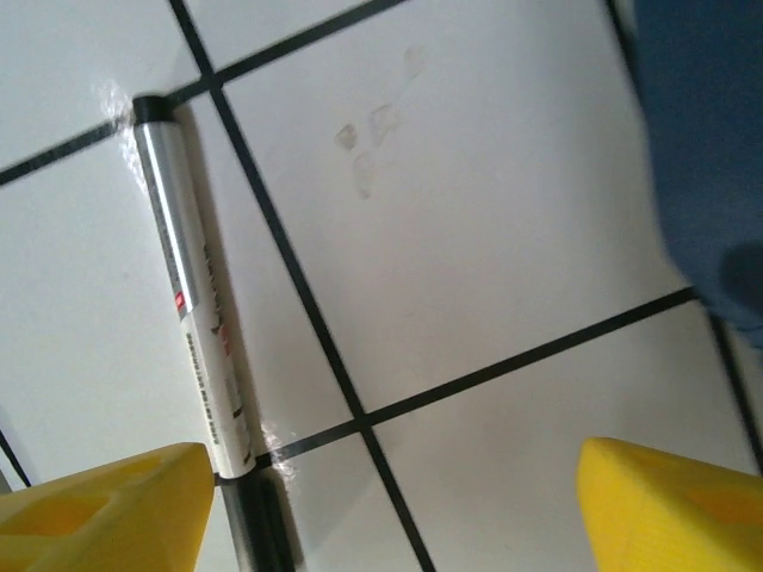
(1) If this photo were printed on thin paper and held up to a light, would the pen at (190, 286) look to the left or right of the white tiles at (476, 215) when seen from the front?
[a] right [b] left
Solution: [b] left
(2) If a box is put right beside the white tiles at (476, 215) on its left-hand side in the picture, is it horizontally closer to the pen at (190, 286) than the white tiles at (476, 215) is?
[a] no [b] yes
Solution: [b] yes
